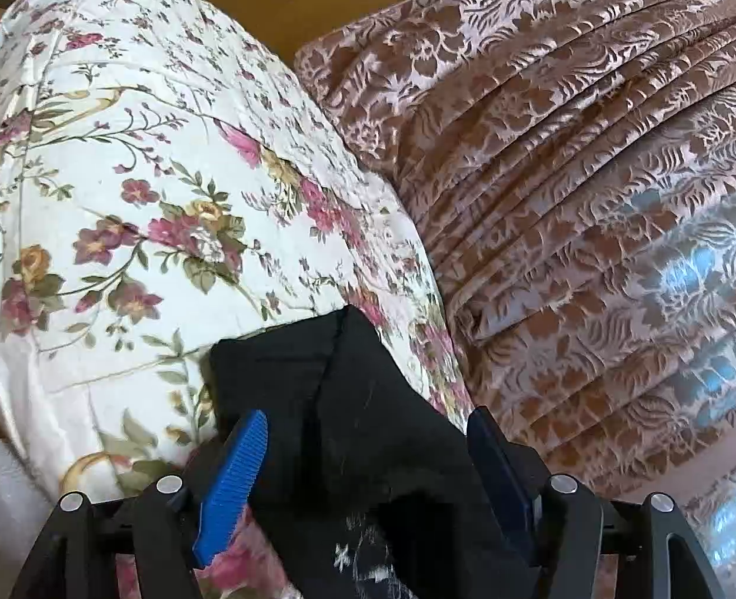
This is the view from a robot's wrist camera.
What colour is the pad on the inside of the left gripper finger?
Blue
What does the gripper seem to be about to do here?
Pick up or fold dark cloth
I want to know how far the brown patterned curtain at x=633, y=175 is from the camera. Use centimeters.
45.7
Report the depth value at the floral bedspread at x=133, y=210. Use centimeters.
13.4
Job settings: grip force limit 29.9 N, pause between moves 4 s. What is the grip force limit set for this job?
The grip force limit is 29.9 N.
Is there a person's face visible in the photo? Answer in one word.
No
